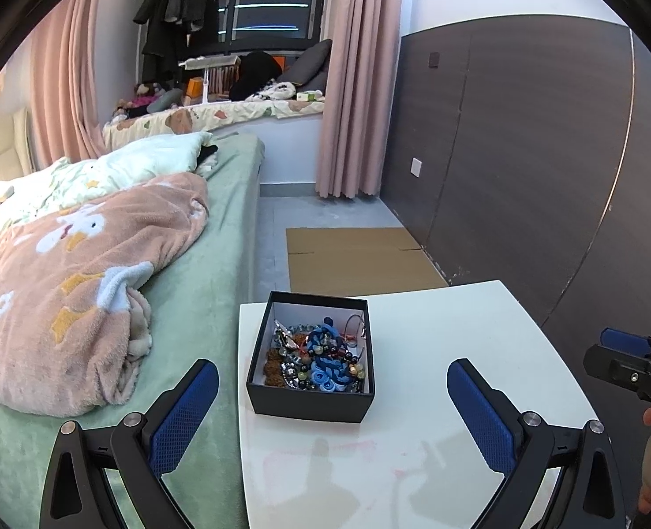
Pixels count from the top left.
viewer distance to the black open box @ (311, 404) ... 20.4cm
the dark panelled wall @ (527, 150)/the bed @ (188, 283) closer to camera ... The bed
spatial distance the bed @ (188, 283) to the dark panelled wall @ (527, 150) ... 96.1cm
range the white table @ (440, 350) to the point at (340, 345) ... 13.6cm
the black open box @ (311, 404) to the point at (231, 396) dist ... 9.9cm
sensor-to-point at (279, 272) distance ... 112.4cm
the white table @ (440, 350)-the point at (226, 115) closer to camera ... The white table @ (440, 350)
nearer item, the point at (344, 214) vs the point at (387, 506) ... The point at (387, 506)
